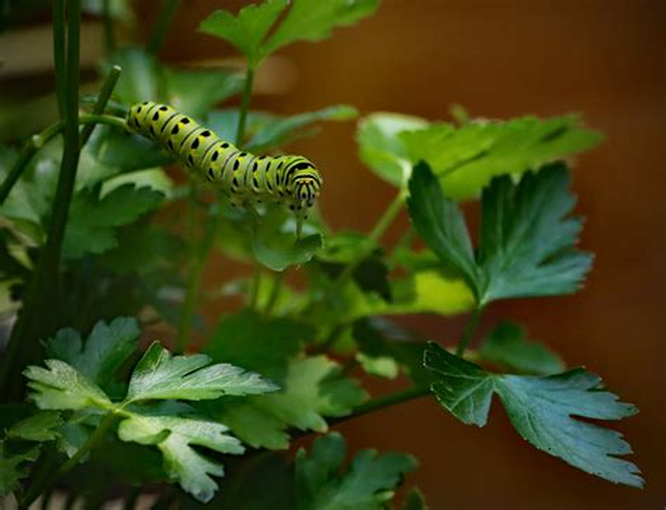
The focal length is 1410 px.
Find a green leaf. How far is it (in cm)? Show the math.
Location: (543, 410)
Edge pixels: (425, 363), (630, 447)
Size in pixels = sqrt((630 - 425)^2 + (447 - 363)^2) = 222 px
True size ≈ 4.2 cm
Depth = focal length * true size / size in pixels = 1410 * 4.2 / 222 = 26.7 cm
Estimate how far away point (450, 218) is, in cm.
30.7
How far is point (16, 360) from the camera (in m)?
0.293
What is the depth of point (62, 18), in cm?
25.9
